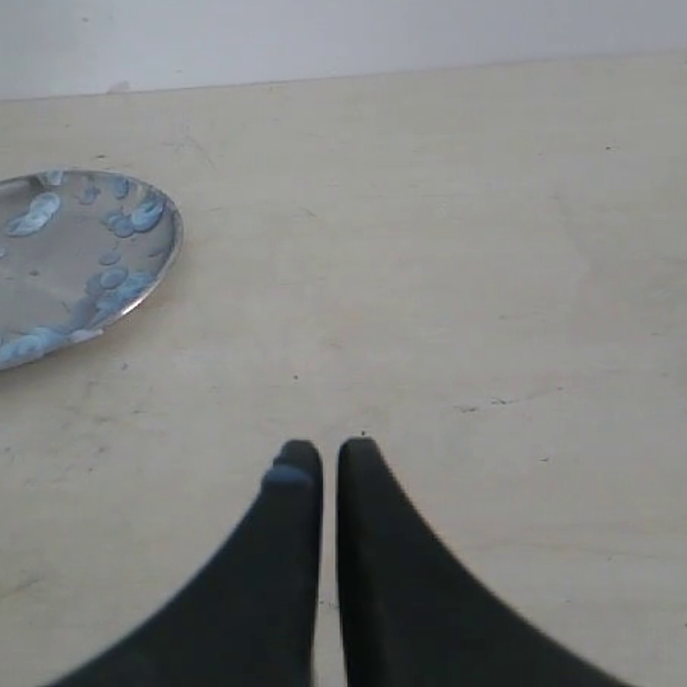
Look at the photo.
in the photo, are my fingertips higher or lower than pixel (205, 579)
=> higher
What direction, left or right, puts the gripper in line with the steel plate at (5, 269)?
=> left
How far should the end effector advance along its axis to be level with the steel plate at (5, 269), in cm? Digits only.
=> 34.8
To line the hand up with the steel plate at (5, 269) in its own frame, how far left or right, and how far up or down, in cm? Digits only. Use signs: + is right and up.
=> (-20.4, -7.9)
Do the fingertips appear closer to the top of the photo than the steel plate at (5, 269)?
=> no
